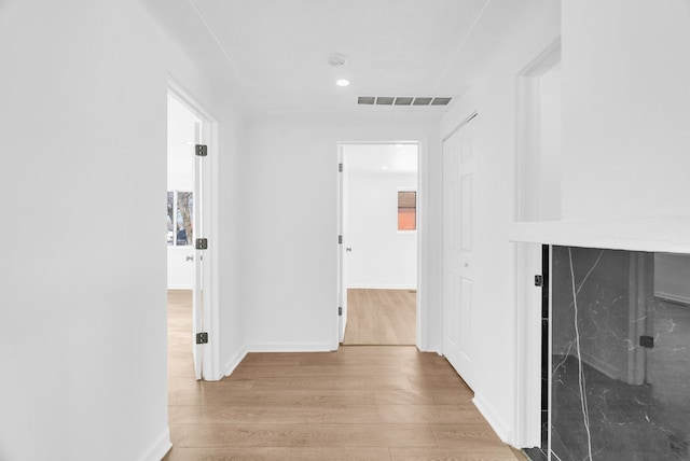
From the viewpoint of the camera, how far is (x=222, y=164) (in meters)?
2.80

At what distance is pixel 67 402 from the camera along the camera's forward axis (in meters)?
1.22

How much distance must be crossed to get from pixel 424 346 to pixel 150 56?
3.20 metres

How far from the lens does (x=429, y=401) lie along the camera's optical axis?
2418 millimetres

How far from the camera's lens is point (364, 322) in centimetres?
446

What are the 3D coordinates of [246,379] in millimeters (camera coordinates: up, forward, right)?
(-1223, 2760, -808)

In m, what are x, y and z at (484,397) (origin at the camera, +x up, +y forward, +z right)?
(-1.13, 2.27, 0.94)

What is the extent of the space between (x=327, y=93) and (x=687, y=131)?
95.9 inches

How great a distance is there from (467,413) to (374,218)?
16.1 ft

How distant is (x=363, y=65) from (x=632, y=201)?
1903mm

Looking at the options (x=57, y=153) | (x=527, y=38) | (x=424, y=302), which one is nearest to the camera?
(x=57, y=153)

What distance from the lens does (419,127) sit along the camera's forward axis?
3.41 meters

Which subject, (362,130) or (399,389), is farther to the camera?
(362,130)

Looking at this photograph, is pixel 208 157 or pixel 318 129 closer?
pixel 208 157

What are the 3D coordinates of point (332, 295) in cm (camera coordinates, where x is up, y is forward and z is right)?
(-66, 341, -13)

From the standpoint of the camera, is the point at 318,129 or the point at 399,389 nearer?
the point at 399,389

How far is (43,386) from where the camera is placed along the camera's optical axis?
3.72 ft

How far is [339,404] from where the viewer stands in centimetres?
237

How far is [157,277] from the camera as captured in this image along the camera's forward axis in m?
1.84

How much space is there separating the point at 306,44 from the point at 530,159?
1.48 metres

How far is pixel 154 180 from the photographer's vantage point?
1.83 meters

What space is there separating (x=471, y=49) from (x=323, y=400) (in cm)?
255

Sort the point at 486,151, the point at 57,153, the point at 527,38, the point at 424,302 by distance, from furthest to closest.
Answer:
1. the point at 424,302
2. the point at 486,151
3. the point at 527,38
4. the point at 57,153
